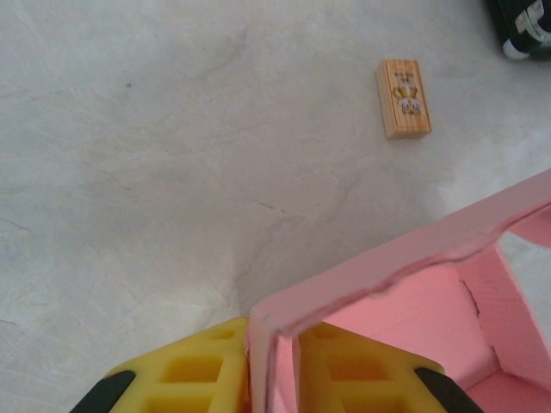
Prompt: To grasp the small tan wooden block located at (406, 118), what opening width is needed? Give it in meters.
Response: Best guess: 0.032 meters.

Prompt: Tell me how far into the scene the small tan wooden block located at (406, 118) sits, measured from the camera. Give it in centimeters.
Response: Depth: 24.4 centimeters.

